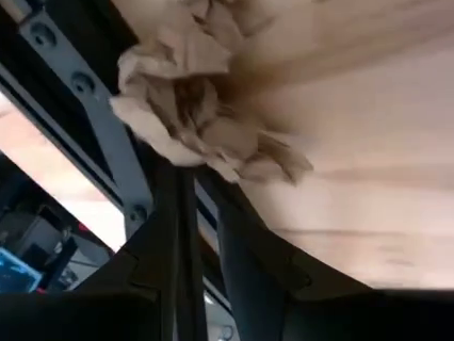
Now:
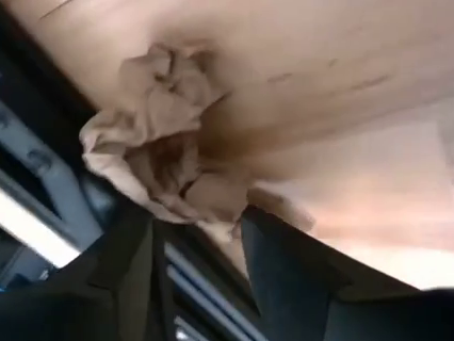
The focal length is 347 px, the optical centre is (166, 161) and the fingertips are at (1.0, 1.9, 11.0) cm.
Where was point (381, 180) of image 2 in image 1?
[415, 114]
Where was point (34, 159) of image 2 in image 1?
[78, 81]
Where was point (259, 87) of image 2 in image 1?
[304, 10]
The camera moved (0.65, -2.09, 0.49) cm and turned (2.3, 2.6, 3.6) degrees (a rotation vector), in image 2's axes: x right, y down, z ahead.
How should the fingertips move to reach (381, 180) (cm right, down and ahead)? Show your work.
In image 1: (415, 114)
Lens distortion: small
Corrected for the turn = (415, 114) rotated by (-2.3, -2.6, -3.6) degrees = (388, 115)
Parallax in y = 115 - 180 = -65 px
Pixels from centre = 115 - 161 = -46 px
Depth = (focal length · move down - pixels from centre · move ahead) / parallax = (347 · (-2.09) - (-46) · 0.49) / (-65) = (-725.23 - (-22.54)) / (-65) = -702.69 / (-65) = 10.8 cm
Right of the camera = (x - centre x) · depth / focal length = (381 - 166) · 10.8 / 347 = 6.7 cm
Down from the camera = (y - centre y) · depth / focal length = (180 - 161) · 10.8 / 347 = 0.6 cm
From the fingertips = (right, down, depth) - fingertips = (6.7, 0.6, 10.8) - (1.0, 1.9, 11.0) = (5.7, -1.3, -0.2) cm
Would the fingertips close on that exact spot? no
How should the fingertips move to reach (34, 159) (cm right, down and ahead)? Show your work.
In image 1: (78, 81)
Lens distortion: small
Corrected for the turn = (78, 81) rotated by (-2.3, -2.6, -3.6) degrees = (57, 101)
Parallax in y = 101 - 159 = -58 px
Pixels from centre = 101 - 161 = -60 px
Depth = (focal length · move down - pixels from centre · move ahead) / parallax = (347 · (-2.09) - (-60) · 0.49) / (-58) = (-725.23 - (-29.4)) / (-58) = -695.83 / (-58) = 12.0 cm
Right of the camera = (x - centre x) · depth / focal length = (34 - 166) · 12.0 / 347 = -4.6 cm
Down from the camera = (y - centre y) · depth / focal length = (159 - 161) · 12.0 / 347 = -0.1 cm
From the fingertips = (right, down, depth) - fingertips = (-4.6, -0.1, 12.0) - (1.0, 1.9, 11.0) = (-5.6, -2.0, 1.0) cm
Would the fingertips close on that exact spot? no
